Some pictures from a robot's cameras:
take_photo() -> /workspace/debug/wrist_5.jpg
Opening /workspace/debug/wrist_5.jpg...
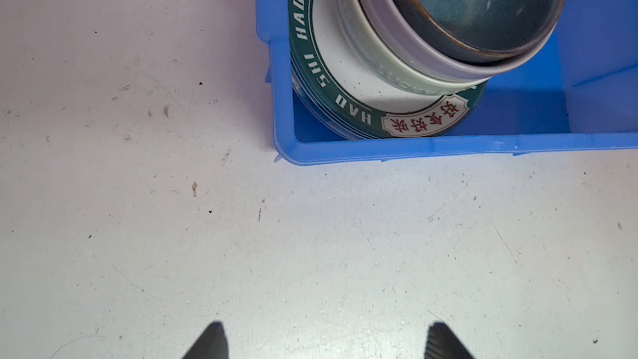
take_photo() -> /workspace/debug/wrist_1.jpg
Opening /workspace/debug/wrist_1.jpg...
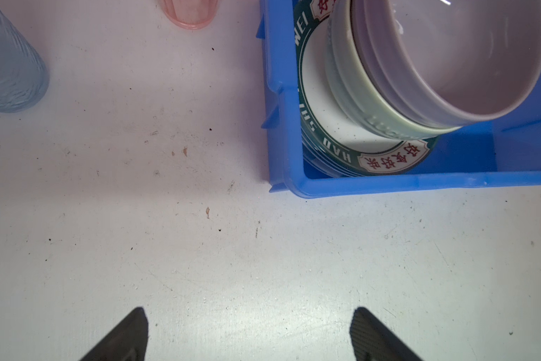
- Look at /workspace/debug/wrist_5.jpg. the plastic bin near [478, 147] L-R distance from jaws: Right by 0.11 metres
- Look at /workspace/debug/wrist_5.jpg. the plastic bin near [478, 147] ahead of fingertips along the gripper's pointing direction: 0.17 metres
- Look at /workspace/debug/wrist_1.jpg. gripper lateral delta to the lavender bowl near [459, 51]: Right by 0.19 metres
